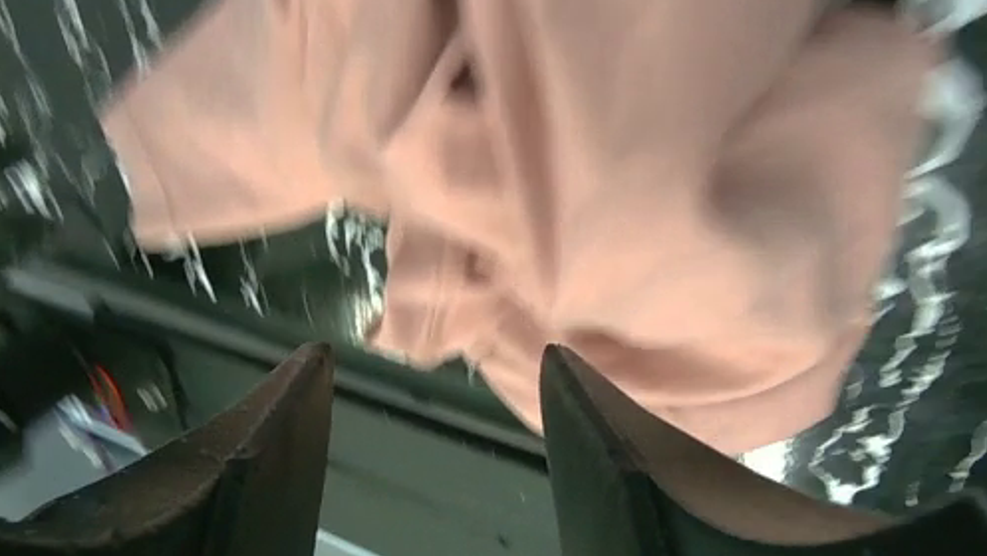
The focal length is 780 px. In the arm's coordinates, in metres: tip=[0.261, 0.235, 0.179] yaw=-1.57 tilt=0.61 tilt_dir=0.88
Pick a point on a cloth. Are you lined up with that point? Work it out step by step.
Cloth: pixel (525, 24)
Going straight down, the gripper lands at: (568, 218)
Error right in the image: about -0.025 m
Error up in the image: about 0.043 m
Image right, in the arm's axes = (cos(yaw), sin(yaw)) = (cos(-1.57), sin(-1.57)) = (0.001, -1.000)
Image up, in the arm's axes = (-sin(yaw), cos(yaw)) = (1.000, 0.001)
Move = error right * image right + error up * image up = -0.025 * (0.001, -1.000) + 0.043 * (1.000, 0.001) = (0.043, 0.025) m
New position = tip + move = (0.261, 0.235) + (0.043, 0.025) = (0.304, 0.260) m
Length of the move = sqrt(0.043^2 + 0.025^2) = 0.050 m
Lined up (within 0.02 m)? 0.050 >= 0.02, so no
